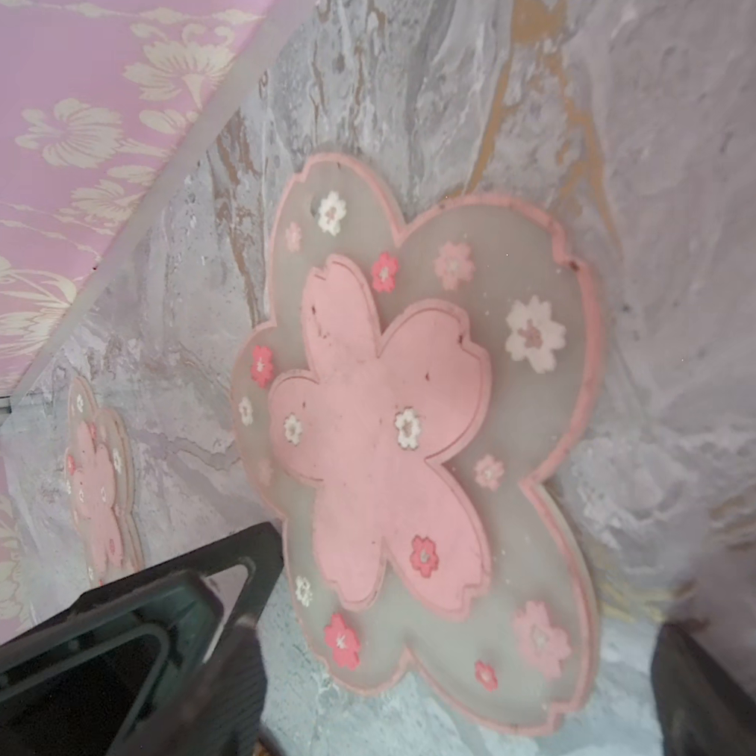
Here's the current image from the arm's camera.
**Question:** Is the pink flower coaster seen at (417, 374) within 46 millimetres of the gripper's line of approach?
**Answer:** yes

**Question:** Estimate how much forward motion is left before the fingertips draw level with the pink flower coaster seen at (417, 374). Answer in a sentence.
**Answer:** To be level with the pink flower coaster seen at (417, 374), the gripper must still advance 0.055 metres.

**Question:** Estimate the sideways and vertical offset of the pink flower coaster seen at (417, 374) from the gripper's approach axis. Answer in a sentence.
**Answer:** To line the gripper up with the pink flower coaster seen at (417, 374) in its own frame, it should move 0.010 metres to the left and 0.028 metres up.

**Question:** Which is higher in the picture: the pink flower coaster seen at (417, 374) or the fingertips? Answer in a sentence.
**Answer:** In the picture, the pink flower coaster seen at (417, 374) appears higher than the fingertips.

